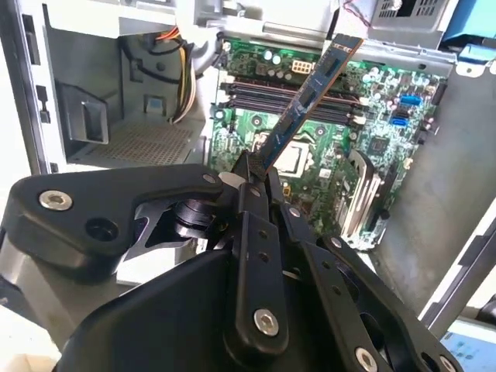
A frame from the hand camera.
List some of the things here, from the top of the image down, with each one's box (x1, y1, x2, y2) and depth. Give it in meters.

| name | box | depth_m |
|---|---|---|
| green computer motherboard | [208, 39, 446, 250] | 0.339 |
| blue plastic part | [458, 44, 496, 64] | 0.181 |
| blue plastic part | [400, 95, 422, 106] | 0.332 |
| blue plastic part | [391, 117, 408, 127] | 0.342 |
| blue plastic part | [441, 319, 496, 372] | 0.493 |

